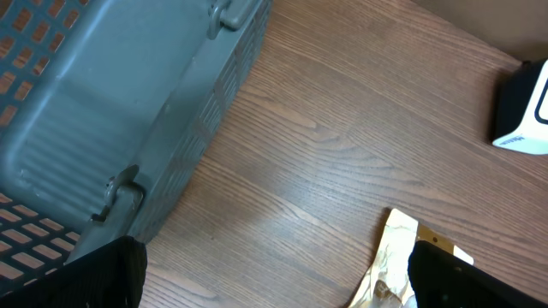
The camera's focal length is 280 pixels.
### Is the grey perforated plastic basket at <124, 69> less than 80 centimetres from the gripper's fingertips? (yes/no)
yes

